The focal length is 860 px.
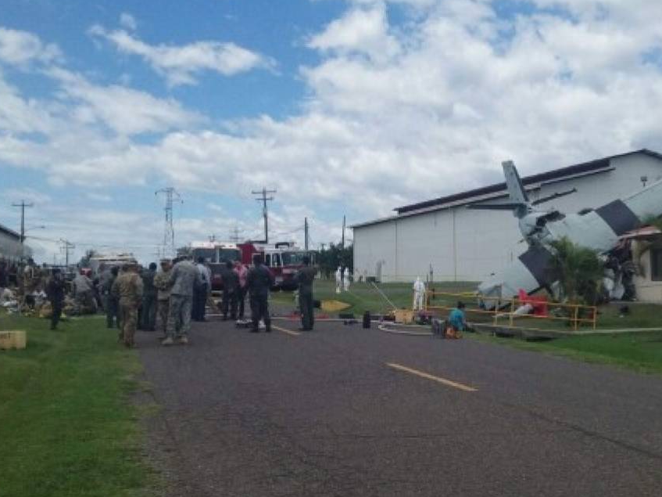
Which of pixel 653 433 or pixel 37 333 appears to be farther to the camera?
pixel 37 333

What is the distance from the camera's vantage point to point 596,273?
27.2m

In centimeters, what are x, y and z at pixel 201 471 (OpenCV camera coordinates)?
(-105, 180, 699)

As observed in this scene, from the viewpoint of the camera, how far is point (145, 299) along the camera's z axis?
68.9 ft

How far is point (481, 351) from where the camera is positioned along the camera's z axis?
1738 centimetres

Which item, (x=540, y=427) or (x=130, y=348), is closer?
(x=540, y=427)

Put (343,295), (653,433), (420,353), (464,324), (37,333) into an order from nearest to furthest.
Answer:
(653,433)
(420,353)
(37,333)
(464,324)
(343,295)

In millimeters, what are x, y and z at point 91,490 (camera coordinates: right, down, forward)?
(-1758, 1778, 6406)

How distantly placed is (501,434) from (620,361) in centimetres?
944

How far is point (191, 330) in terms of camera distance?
21105mm

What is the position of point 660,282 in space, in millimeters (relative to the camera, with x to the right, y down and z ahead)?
(12172, 1272, 31084)

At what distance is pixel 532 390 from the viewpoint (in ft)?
37.0

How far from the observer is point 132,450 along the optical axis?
7776 millimetres

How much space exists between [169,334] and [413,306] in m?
16.0

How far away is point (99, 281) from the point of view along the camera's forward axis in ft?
95.8

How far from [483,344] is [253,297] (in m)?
5.55

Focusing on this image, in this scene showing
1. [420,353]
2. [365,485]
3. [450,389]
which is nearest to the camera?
[365,485]

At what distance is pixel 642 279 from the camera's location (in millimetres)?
32222

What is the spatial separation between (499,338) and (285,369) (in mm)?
10477

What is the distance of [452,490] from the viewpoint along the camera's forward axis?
6271mm

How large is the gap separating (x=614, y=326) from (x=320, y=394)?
1696 cm

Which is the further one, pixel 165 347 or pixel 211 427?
pixel 165 347

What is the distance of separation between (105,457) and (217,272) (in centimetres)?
3249
